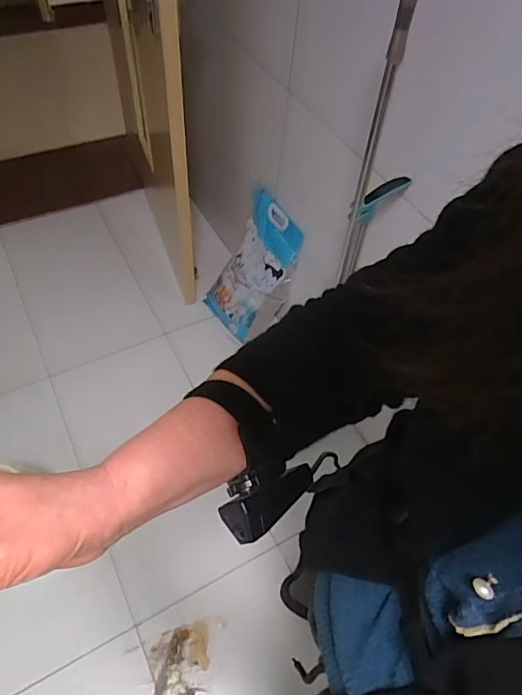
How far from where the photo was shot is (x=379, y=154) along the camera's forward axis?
2.853 ft

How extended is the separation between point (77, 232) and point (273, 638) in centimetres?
155.8

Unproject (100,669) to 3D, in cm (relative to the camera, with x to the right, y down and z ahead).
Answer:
(-37.2, 74.6, 109.9)

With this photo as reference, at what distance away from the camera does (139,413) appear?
1822mm

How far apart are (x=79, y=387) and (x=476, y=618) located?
5.211ft

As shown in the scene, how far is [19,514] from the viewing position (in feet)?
0.73

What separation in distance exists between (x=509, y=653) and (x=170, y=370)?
161.0 cm

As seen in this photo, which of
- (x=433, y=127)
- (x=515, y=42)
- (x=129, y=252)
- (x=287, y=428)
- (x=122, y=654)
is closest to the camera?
(x=287, y=428)

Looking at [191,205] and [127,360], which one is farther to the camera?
[191,205]

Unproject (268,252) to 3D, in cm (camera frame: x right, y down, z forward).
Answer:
(2.5, -30.3, 150.9)

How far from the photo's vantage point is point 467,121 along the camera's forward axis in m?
0.87

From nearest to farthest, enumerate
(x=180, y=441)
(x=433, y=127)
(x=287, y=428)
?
1. (x=180, y=441)
2. (x=287, y=428)
3. (x=433, y=127)

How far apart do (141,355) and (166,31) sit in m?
0.96

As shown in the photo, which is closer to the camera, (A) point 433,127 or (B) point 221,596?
(A) point 433,127

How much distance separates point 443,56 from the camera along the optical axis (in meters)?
0.73

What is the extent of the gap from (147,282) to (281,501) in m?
1.62

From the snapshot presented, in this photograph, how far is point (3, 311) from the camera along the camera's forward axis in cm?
172.6

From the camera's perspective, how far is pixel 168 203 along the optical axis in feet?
6.36

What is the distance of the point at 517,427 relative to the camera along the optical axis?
276 millimetres

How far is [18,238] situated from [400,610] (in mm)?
1944

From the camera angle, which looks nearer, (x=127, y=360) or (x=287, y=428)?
(x=287, y=428)

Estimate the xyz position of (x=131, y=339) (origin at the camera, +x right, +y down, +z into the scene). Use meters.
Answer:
(-0.481, -0.030, 1.770)

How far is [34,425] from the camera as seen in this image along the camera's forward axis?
1622 mm
